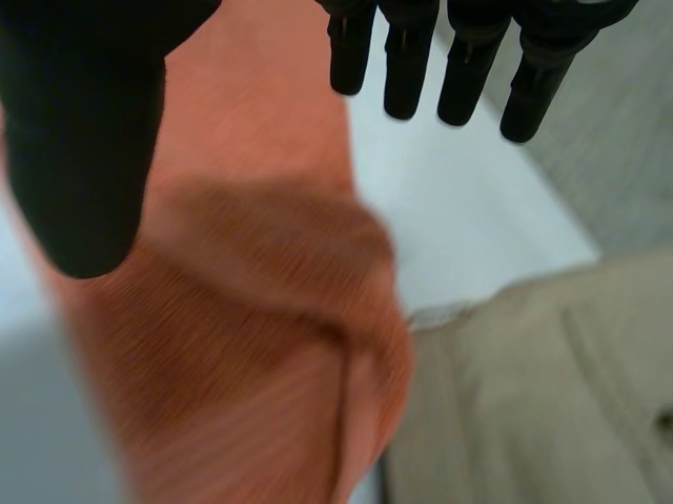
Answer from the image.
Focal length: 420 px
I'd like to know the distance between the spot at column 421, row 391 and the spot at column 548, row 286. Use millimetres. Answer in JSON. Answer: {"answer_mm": 97}
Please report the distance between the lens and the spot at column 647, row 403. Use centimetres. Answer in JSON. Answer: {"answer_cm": 17.0}
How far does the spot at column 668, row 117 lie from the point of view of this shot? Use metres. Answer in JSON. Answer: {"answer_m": 0.499}
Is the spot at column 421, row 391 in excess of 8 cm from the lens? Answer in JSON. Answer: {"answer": true}
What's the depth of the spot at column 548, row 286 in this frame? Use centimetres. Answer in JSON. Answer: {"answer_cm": 22.9}
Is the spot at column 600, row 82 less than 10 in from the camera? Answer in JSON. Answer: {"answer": false}
